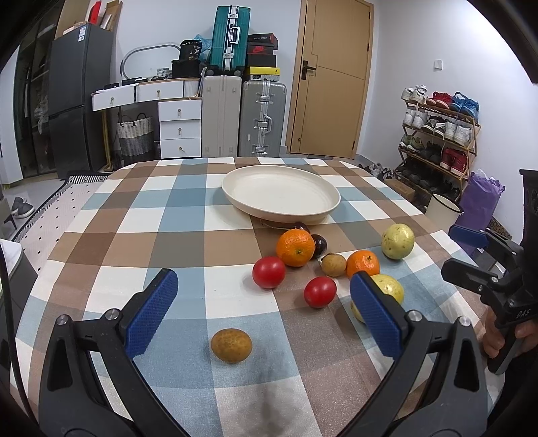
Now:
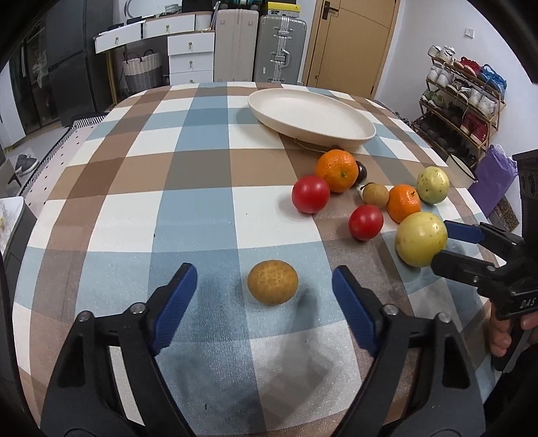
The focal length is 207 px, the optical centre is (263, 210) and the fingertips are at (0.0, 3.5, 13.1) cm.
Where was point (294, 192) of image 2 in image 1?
[253, 271]
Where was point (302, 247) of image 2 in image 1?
[261, 317]
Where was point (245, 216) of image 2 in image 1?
[214, 292]
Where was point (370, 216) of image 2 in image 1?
[322, 287]
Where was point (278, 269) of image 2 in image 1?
[232, 336]
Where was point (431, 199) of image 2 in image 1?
[396, 256]
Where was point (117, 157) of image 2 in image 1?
[109, 231]
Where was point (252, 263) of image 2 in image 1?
[216, 331]
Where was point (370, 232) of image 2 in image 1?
[323, 300]
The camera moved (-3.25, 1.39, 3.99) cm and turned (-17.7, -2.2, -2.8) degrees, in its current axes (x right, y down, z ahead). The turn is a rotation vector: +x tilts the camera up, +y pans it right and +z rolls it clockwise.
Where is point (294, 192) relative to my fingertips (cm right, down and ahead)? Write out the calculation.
Same point in image 1: (253, 271)
Lens distortion: small
With the camera's turn undone = (253, 271) rotated by (17.7, 2.2, 2.8) degrees = (260, 205)
Disparity in x = 260 − 294 = -34 px
Pixels from centre = 260 − 263 = -3 px
Depth = (focal length × move right − pixels from centre × move ahead) ÷ disparity = (207 × (-3.25) − (-3) × 3.99) ÷ (-34) = (-672.75 − (-11.97)) ÷ (-34) = -660.78 ÷ (-34) = 19.4 cm
Right of the camera = (x − centre x) × depth ÷ focal length = (294 − 263) × 19.4 ÷ 207 = 2.9 cm
Down from the camera = (y − centre y) × depth ÷ focal length = (192 − 210) × 19.4 ÷ 207 = -1.7 cm
Offset = (right, down, depth) − fingertips = (2.9, -1.7, 19.4) − (0.0, 3.5, 13.1) = (2.9, -5.2, 6.3) cm
Between the fingers? no
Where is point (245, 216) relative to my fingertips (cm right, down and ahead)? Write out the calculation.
Same point in image 1: (214, 292)
Lens distortion: too large to triangulate
Estimated depth ≈ 19.5 cm
Right of the camera = (x − centre x) × depth ÷ focal length = (245 − 263) × 19.5 ÷ 207 = -1.7 cm
Down from the camera = (y − centre y) × depth ÷ focal length = (216 − 210) × 19.5 ÷ 207 = 0.6 cm
Offset = (right, down, depth) − fingertips = (-1.7, 0.6, 19.5) − (0.0, 3.5, 13.1) = (-1.7, -2.9, 6.4) cm
Between the fingers? no
